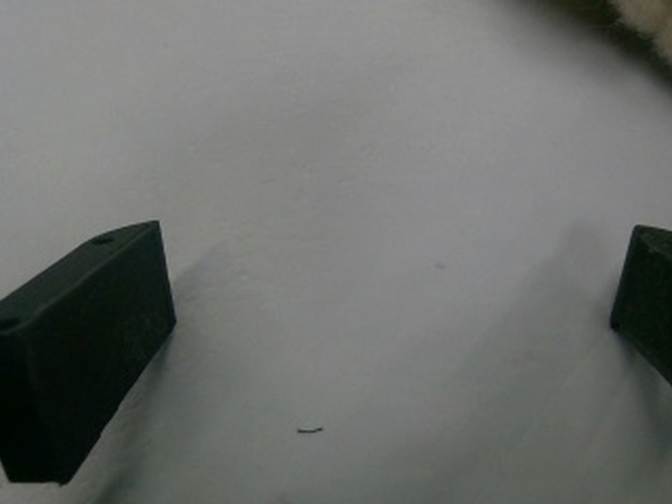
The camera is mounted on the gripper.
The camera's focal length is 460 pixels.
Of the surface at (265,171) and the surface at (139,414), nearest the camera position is the surface at (139,414).
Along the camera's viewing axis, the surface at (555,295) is 0.10 m out.
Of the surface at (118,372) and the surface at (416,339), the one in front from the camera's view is the surface at (118,372).
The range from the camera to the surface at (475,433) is 0.09 m.
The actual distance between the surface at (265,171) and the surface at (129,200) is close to 0.03 m.
